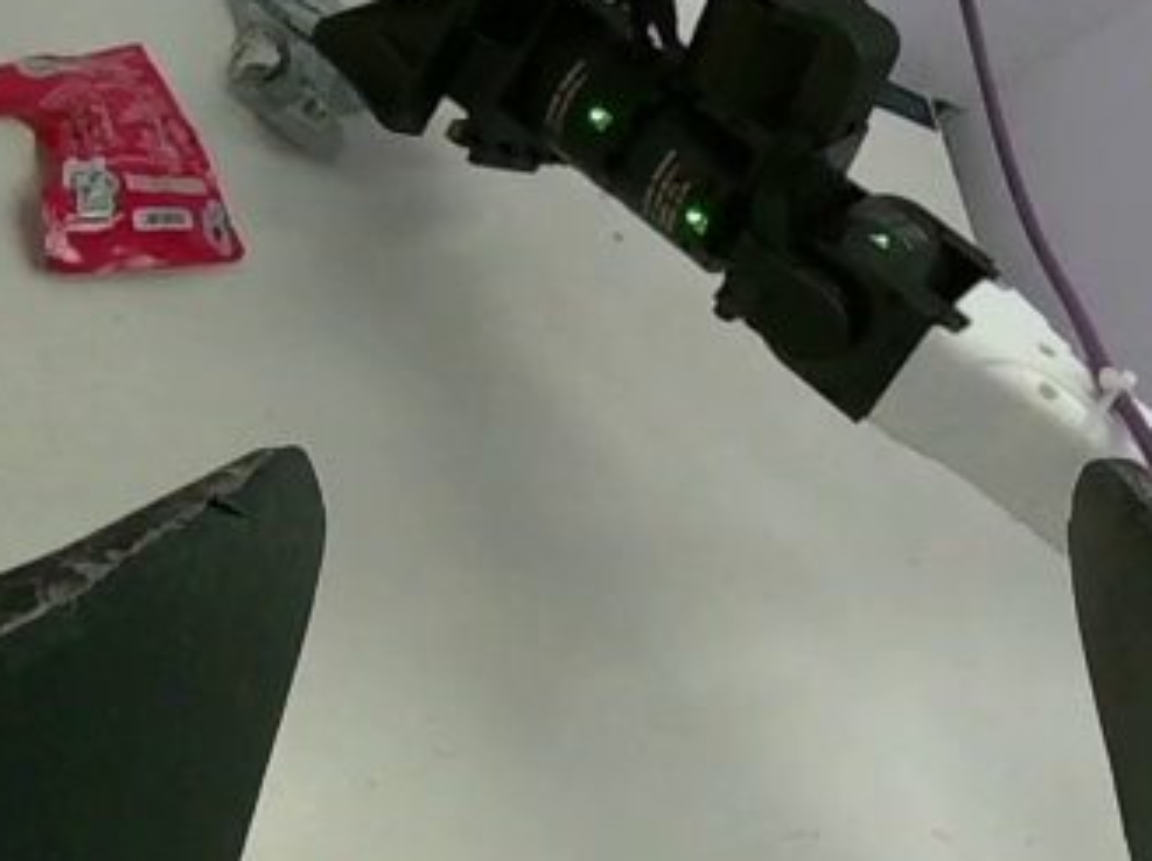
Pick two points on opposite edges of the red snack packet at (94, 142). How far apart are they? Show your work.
True size ≈ 9.3 cm
Endpoints: (53, 57), (154, 268)
Apparent size = √((154 − 53)² + (268 − 57)²) = 234 px
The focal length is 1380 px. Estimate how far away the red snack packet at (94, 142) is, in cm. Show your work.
Depth = focal length × true size ÷ apparent size = 1380 × 9.3 ÷ 234 = 54.8 cm
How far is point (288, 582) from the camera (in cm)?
14.2
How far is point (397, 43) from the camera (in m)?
0.56
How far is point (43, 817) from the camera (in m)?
0.09
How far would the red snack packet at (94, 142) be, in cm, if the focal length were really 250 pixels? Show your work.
Depth = focal length × true size ÷ apparent size = 250 × 9.3 ÷ 234 = 9.9 cm
